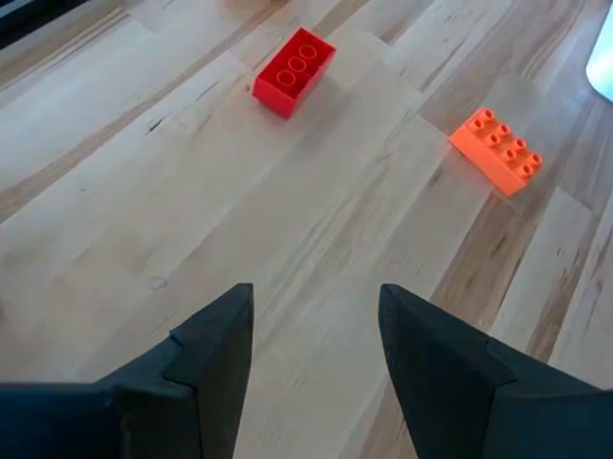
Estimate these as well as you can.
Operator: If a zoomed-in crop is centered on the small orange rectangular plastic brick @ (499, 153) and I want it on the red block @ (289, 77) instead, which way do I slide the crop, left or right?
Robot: Left
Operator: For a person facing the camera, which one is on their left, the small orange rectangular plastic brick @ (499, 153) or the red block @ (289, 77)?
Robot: The small orange rectangular plastic brick
